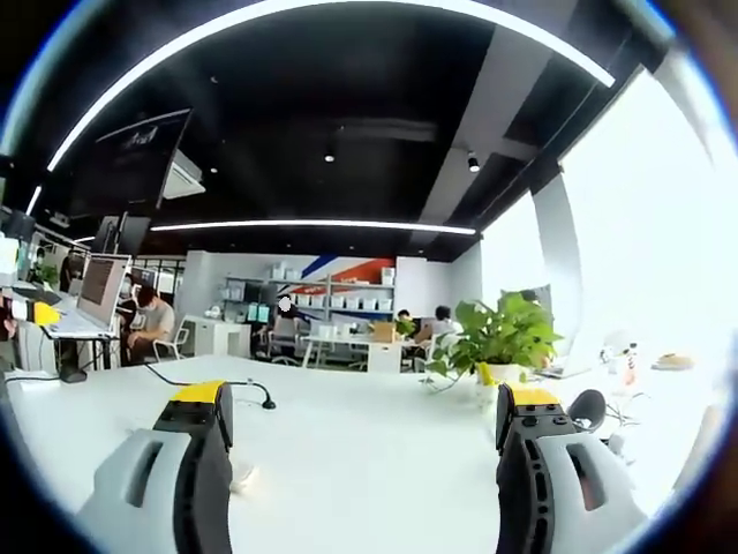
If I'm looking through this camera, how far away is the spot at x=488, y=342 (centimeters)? 63.6
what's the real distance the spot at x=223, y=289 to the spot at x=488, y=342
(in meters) 5.586
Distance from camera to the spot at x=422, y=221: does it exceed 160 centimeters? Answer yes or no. Yes.
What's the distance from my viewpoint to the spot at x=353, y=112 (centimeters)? 207.9
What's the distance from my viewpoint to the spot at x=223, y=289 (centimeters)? 489.7
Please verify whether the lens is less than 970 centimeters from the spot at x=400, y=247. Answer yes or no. Yes.
